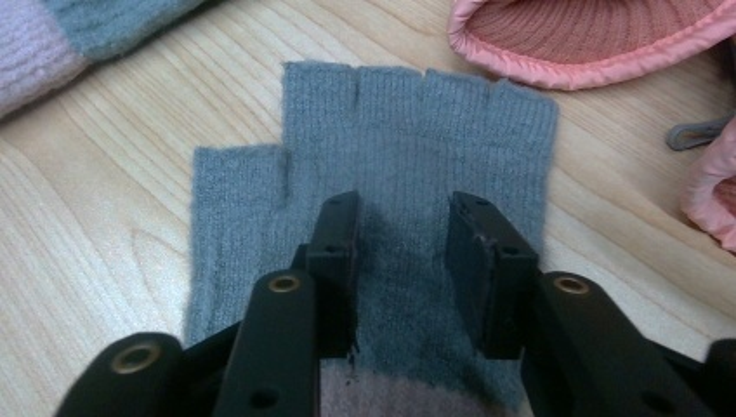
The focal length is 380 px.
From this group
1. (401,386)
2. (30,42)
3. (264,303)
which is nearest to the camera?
(264,303)

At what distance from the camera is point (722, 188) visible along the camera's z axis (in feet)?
0.334

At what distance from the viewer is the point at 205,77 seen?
147 mm

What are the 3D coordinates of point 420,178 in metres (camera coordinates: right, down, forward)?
(0.014, -0.008, 0.100)

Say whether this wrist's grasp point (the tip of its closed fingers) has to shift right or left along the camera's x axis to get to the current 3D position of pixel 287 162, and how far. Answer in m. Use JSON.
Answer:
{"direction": "left", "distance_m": 0.031}

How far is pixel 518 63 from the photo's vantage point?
0.129 meters

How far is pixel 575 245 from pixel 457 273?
0.053 m

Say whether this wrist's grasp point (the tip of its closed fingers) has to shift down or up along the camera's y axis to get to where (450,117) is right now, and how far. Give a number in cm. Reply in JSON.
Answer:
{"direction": "up", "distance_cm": 3.2}

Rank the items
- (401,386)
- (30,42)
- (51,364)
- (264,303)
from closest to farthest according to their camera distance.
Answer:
1. (264,303)
2. (401,386)
3. (51,364)
4. (30,42)

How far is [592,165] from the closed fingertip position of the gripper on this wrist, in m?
0.071

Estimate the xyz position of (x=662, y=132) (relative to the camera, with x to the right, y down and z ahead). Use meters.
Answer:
(0.102, -0.026, 0.129)

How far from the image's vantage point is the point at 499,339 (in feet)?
0.234

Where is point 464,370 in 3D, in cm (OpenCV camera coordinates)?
(2.2, 3.7, 8.6)

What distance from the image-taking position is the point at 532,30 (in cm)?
12.3

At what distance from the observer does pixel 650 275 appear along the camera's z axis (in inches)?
4.38

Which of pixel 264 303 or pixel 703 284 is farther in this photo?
pixel 703 284

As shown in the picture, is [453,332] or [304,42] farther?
[304,42]

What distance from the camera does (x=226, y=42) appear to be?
0.503 ft

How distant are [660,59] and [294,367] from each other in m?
0.146

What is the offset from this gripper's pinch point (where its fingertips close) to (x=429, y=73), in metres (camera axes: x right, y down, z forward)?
(0.010, -0.047, 0.002)

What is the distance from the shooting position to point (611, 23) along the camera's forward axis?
0.121 meters

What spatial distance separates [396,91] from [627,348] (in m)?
0.085

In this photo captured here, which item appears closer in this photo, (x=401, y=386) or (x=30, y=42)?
(x=401, y=386)

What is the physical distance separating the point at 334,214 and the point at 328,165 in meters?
0.021

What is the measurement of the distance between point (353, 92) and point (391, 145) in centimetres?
2.3

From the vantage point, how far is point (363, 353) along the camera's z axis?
88mm

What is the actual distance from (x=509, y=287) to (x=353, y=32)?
0.407ft
